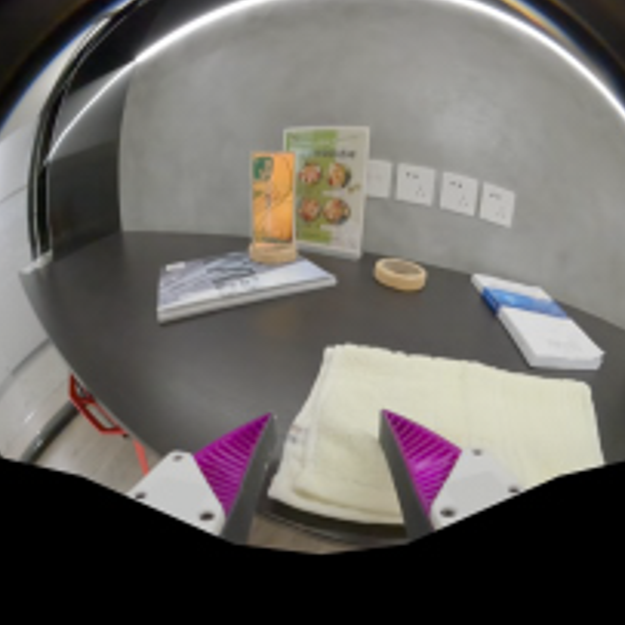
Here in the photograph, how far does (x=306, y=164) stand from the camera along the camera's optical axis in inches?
22.09

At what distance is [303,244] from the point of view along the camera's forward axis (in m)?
0.655

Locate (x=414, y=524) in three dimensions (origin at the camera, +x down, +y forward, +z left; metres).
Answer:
(0.078, 0.069, -0.036)

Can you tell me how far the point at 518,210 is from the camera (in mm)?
458

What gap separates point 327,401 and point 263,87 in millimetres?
772

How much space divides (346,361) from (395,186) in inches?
18.64

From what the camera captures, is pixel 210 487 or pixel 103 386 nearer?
pixel 210 487

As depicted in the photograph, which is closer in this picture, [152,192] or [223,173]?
[223,173]

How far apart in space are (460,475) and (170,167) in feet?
3.374

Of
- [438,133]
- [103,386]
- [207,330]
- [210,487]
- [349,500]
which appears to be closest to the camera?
[210,487]

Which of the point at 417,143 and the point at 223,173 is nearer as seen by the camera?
the point at 417,143

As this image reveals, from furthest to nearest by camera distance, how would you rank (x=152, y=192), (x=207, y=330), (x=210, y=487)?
(x=152, y=192)
(x=207, y=330)
(x=210, y=487)

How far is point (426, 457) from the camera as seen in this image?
9.9 centimetres

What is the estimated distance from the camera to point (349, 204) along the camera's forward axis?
0.565m

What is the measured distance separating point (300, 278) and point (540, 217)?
1.956 ft

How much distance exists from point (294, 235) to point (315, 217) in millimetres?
106

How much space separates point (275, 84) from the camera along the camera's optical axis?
517mm

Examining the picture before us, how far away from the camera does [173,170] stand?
29.12 inches

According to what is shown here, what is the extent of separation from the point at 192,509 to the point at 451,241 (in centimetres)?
66.2

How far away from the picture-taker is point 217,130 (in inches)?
24.85

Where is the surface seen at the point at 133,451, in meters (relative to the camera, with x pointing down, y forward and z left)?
(0.684, 0.965, 0.889)

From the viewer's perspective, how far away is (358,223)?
1.886 ft

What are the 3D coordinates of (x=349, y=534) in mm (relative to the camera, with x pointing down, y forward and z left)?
(147, 130, -23)
